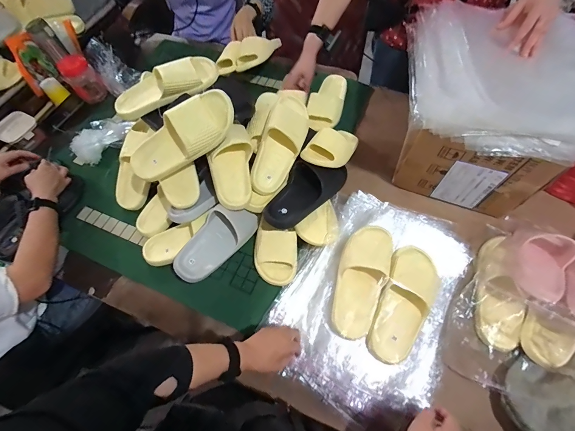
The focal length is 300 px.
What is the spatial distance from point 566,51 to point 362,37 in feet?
2.245

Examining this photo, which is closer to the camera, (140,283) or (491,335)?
(491,335)

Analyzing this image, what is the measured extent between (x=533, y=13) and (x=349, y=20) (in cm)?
64.3

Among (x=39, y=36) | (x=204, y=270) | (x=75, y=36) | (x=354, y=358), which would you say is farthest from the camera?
(x=75, y=36)

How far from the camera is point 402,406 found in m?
0.572

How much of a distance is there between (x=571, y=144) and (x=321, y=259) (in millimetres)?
521

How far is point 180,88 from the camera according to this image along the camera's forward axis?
683mm

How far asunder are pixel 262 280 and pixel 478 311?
0.470 metres

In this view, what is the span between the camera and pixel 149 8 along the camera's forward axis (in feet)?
4.346

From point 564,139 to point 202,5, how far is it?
1.190 meters

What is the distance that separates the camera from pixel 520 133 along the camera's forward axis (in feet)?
1.833

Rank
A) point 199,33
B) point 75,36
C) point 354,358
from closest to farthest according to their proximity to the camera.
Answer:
1. point 354,358
2. point 75,36
3. point 199,33

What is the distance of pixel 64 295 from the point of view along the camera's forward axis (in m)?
0.822

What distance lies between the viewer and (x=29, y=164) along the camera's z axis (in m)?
0.794

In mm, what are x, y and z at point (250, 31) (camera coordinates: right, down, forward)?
(-118, -591, 954)

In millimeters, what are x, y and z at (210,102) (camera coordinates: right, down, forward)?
(-165, -241, 635)

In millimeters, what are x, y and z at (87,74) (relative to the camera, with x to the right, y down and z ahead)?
(-631, -445, 930)

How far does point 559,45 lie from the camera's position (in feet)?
2.193

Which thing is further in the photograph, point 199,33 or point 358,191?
point 199,33

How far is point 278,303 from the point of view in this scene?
682mm

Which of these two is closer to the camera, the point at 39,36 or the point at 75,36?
the point at 39,36

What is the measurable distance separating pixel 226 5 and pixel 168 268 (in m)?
1.016

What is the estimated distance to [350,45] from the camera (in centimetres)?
119.3
